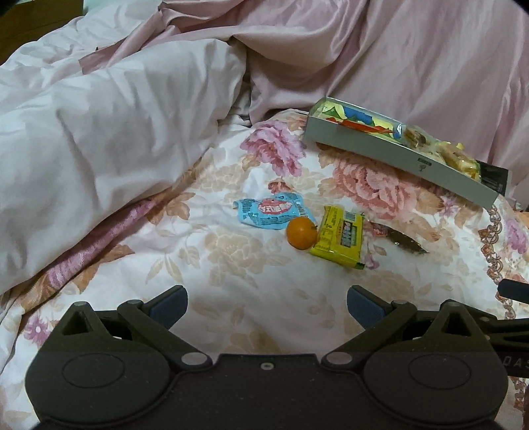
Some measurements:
1. Considering the location of the blue packet at pixel [269, 212], what displacement along the camera's left/right, up/down and forward/back would the small orange at pixel [301, 232] need to reach it? In m, please.
Left by 0.033 m, then up by 0.024 m, then forward by 0.035 m.
2. Is the small orange at pixel [301, 232] broader than 0.016 m?
Yes.
3. For the small orange at pixel [301, 232] to reach the location of the yellow pack at pixel [341, 236], what distances along the camera's left/right, up/down and forward/back are needed? In m, please.
Right by 0.048 m, then down by 0.005 m, then forward by 0.014 m.
